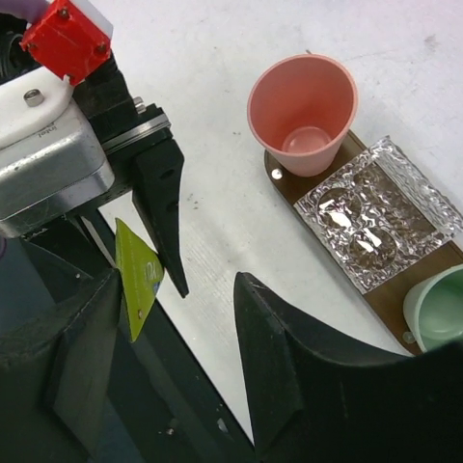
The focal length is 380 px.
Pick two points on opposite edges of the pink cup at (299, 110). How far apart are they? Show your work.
Physical span ≈ 9.0 cm
Edges: (276, 158), (326, 57)
Span in the image = √((326 − 276)² + (158 − 57)²) = 113 px
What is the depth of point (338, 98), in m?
0.335
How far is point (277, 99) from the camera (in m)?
0.360
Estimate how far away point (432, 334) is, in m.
0.370
